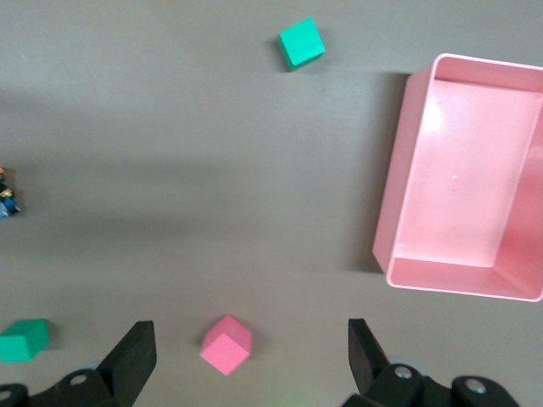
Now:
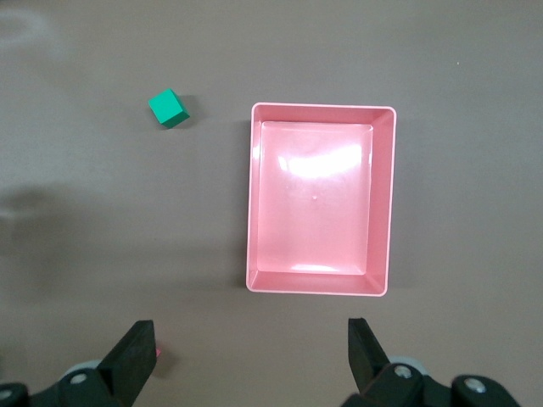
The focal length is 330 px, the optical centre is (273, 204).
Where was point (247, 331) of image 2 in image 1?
[351, 318]
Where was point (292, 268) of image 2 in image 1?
[413, 254]
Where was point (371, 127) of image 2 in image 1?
[540, 97]
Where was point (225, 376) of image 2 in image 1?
[320, 360]
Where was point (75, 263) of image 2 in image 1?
[157, 229]
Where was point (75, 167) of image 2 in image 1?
[162, 110]
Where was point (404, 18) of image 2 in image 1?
out of view
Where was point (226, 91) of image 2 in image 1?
[372, 28]
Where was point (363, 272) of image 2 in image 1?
[490, 265]
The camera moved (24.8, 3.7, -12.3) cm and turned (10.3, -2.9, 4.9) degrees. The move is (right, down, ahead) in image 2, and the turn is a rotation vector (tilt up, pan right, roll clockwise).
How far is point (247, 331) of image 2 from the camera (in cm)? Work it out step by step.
In image 1: (351, 318)
Lens distortion: small
With the camera's turn undone = (351, 318) rotated by (-10.3, 2.9, -4.9) degrees = (389, 383)
Parallax in x = 389 − 247 = 142 px
Pixels from centre = 389 − 273 = 116 px
Depth = (focal length × move right − pixels from centre × move ahead) / parallax = (330 × 24.8 − 116 × (-12.3)) / 142 = (8184 − (-1426.8)) / 142 = 9610.8 / 142 = 67.7 cm
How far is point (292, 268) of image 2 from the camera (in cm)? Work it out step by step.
In image 1: (413, 254)
Lens distortion: small
With the camera's turn undone = (413, 254) rotated by (-10.3, 2.9, -4.9) degrees = (446, 305)
Parallax in x = 446 − 292 = 154 px
Pixels from centre = 446 − 273 = 173 px
Depth = (focal length × move right − pixels from centre × move ahead) / parallax = (330 × 24.8 − 173 × (-12.3)) / 154 = (8184 − (-2127.9)) / 154 = 10311.9 / 154 = 67.0 cm
